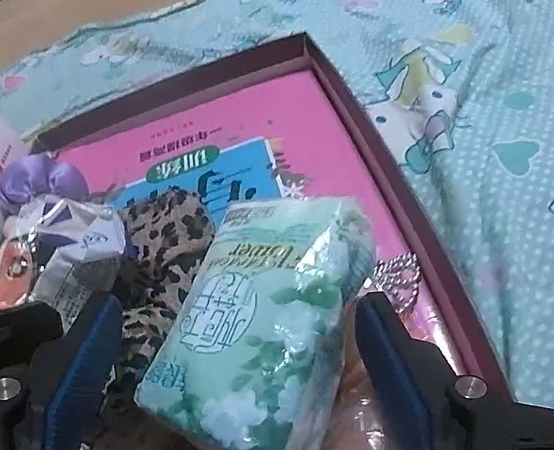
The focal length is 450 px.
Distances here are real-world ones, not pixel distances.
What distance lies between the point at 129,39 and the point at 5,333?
1.409 ft

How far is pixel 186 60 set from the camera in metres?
0.394

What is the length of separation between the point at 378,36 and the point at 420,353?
0.287 meters

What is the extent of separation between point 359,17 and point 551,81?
0.590 feet

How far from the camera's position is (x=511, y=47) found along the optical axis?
259 millimetres

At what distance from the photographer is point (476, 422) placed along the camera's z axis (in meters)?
0.069

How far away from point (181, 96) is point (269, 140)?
0.288 ft

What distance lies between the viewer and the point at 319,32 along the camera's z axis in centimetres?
35.4

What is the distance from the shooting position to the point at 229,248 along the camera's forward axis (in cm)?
13.1

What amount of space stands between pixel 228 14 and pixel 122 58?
0.423ft

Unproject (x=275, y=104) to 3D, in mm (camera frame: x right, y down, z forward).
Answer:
(0, -81, 294)

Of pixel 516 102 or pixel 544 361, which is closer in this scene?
pixel 544 361

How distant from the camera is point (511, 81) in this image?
0.245 m

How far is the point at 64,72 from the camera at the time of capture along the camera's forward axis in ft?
1.565

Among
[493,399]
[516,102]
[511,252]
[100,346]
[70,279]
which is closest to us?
[493,399]

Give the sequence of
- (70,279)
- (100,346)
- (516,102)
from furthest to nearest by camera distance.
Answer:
(516,102), (70,279), (100,346)

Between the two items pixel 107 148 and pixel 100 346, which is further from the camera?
pixel 107 148

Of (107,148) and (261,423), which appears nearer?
(261,423)

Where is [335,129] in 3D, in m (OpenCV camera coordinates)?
(0.036, -0.057, 0.262)

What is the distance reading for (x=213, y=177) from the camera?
0.265 m

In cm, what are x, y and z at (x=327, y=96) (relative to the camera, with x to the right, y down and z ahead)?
(3.4, -8.4, 28.4)

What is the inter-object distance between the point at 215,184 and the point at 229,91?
0.090m

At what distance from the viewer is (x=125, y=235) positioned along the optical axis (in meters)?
0.158
